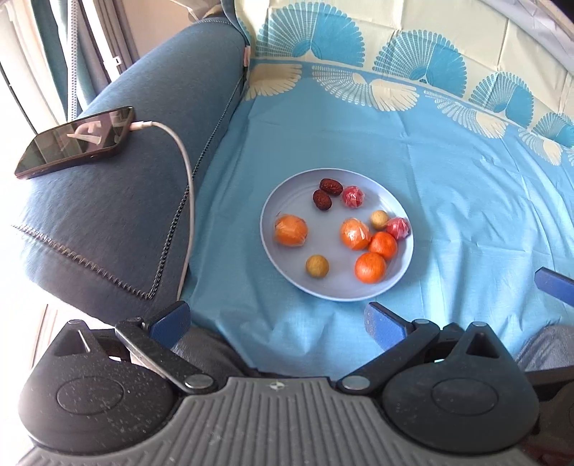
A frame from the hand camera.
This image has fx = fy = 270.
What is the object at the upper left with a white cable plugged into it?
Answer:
It is a dark smartphone.
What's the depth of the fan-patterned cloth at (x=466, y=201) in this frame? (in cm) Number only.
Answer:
38.0
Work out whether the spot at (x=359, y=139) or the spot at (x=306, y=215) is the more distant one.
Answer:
spot at (x=359, y=139)
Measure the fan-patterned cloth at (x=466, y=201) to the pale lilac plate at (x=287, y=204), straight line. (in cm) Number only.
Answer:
31.9
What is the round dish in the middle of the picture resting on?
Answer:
It is resting on a surface covered with a light blue cloth.
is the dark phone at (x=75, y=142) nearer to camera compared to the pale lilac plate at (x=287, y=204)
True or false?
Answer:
True
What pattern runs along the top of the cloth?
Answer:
A row of fan or shell shapes in blue and cream runs along the top.
